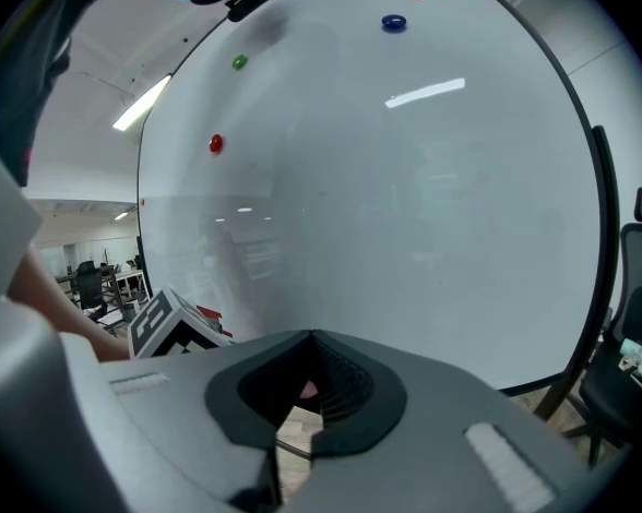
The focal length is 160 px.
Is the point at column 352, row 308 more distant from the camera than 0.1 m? Yes.
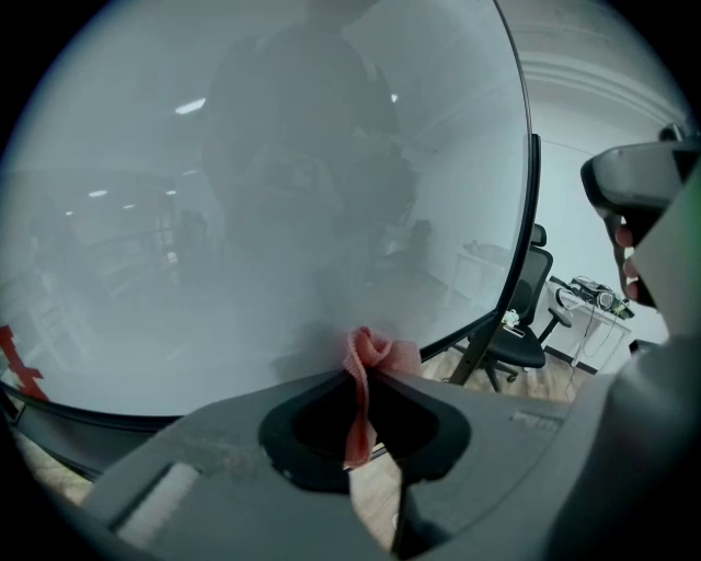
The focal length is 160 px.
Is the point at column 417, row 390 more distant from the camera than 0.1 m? No.
